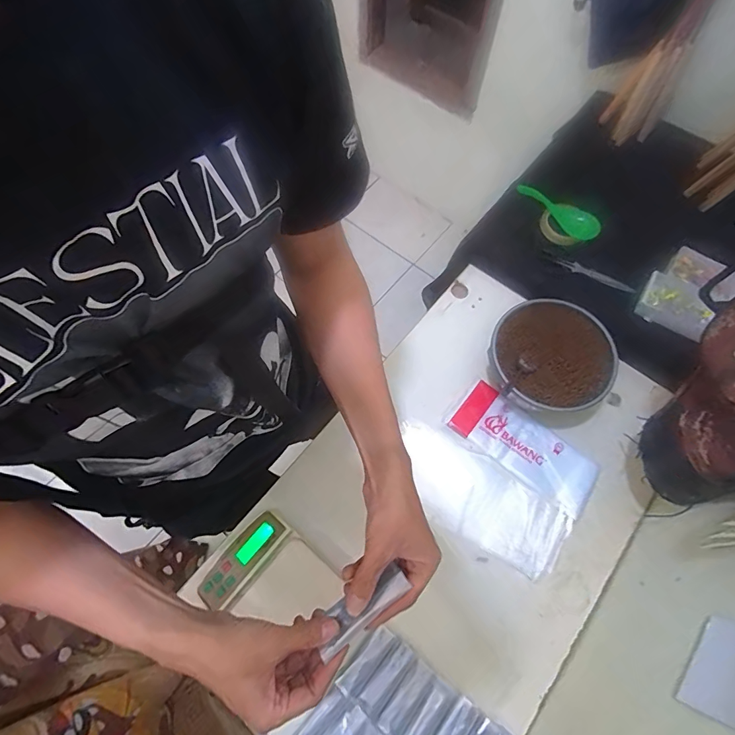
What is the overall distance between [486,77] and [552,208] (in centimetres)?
71.6

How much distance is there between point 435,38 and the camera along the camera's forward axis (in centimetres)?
137.9

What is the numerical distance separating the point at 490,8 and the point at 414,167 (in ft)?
1.953

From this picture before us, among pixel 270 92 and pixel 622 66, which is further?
pixel 622 66

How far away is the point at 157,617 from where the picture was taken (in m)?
0.343

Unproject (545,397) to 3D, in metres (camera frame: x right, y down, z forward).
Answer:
(0.285, 0.048, 0.664)

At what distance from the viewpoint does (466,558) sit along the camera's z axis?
648mm

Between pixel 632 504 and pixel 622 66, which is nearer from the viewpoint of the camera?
pixel 632 504

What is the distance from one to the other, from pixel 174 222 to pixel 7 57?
0.083 meters

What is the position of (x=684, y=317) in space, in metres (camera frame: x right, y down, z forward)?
(0.601, -0.095, 0.786)

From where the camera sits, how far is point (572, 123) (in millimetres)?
1166

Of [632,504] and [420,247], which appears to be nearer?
[632,504]

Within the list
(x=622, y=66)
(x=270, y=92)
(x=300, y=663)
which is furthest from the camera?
(x=622, y=66)

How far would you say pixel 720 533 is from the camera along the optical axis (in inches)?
16.95

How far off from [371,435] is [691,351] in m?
0.714

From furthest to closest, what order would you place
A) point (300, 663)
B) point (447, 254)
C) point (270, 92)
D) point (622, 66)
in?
point (447, 254) → point (622, 66) → point (300, 663) → point (270, 92)

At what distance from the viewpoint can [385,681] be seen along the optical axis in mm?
580

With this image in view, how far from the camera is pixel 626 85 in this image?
944 mm

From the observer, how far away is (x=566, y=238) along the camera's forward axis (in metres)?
0.858

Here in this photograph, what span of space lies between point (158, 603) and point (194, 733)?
0.896 m

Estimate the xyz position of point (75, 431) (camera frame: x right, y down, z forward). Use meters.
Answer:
(-0.180, 0.039, 0.255)

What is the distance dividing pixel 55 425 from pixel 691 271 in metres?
1.051

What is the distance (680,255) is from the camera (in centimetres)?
84.7
